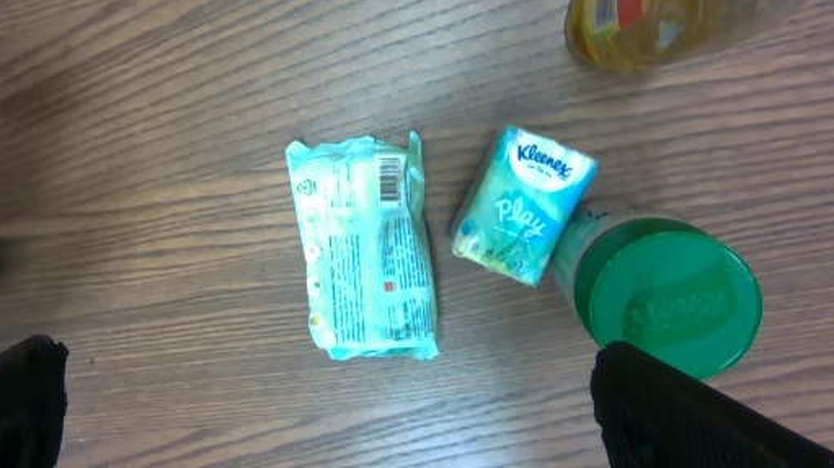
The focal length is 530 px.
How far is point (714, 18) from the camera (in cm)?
16.8
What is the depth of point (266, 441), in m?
0.345
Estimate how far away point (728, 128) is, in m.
0.276
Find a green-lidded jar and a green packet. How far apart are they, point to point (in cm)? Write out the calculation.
Green-lidded jar: pixel (660, 287), depth ≈ 21.4 cm
Green packet: pixel (358, 176), depth ≈ 29.2 cm
Gap across the image ≈ 12.8 cm
Depth gap = 29.2 - 21.4 = 7.8 cm
Total distance = √(gap across the image² + depth gap²) = √(12.8² + 7.8²) = 15.0 cm
